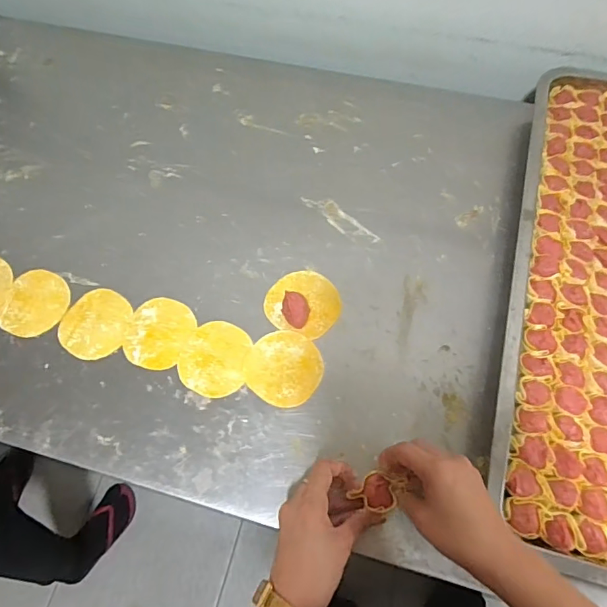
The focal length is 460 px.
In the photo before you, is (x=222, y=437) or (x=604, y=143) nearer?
(x=222, y=437)

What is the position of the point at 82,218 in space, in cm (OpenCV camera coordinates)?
(-28.4, -10.9, 59.3)

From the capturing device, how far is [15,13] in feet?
2.715

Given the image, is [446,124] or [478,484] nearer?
[478,484]

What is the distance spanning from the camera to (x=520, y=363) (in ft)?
1.522

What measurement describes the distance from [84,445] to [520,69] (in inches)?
28.51

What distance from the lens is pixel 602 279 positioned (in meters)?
0.498

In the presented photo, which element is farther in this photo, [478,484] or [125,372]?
[125,372]

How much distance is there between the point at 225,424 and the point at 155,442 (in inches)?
2.91

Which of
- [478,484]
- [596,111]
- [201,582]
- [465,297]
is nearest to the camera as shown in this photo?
[478,484]

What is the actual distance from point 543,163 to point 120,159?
546 millimetres

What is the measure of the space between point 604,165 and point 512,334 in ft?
0.872

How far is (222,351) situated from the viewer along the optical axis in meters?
0.515

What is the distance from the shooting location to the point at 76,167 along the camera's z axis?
62.6cm

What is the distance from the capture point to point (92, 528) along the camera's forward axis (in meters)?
1.071

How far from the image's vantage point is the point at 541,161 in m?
0.560

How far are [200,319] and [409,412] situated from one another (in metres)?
0.252

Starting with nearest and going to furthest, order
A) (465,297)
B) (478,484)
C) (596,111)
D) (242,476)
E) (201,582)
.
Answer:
1. (478,484)
2. (242,476)
3. (465,297)
4. (596,111)
5. (201,582)

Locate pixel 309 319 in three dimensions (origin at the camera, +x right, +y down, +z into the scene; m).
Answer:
(0.007, 0.018, 0.523)

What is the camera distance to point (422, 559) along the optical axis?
0.431m

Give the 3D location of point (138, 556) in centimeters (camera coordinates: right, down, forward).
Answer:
(-39.1, 59.9, 109.4)

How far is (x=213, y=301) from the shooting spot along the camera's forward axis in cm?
54.1

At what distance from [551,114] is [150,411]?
0.600 meters
